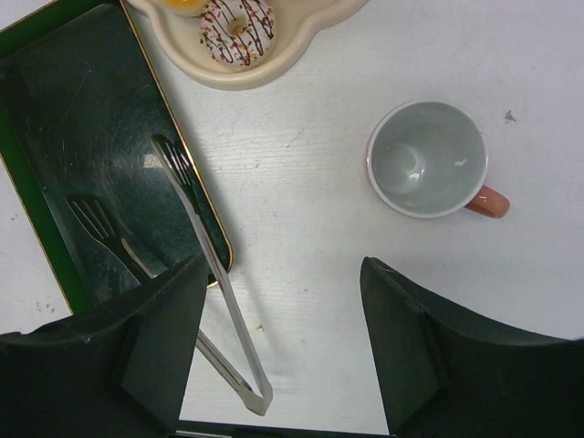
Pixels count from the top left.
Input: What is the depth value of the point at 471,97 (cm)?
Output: about 33.1 cm
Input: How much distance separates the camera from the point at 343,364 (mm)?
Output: about 360 mm
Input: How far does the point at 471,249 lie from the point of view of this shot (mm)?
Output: about 340 mm
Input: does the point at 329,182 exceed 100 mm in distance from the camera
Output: yes
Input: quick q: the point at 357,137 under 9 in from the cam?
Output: no
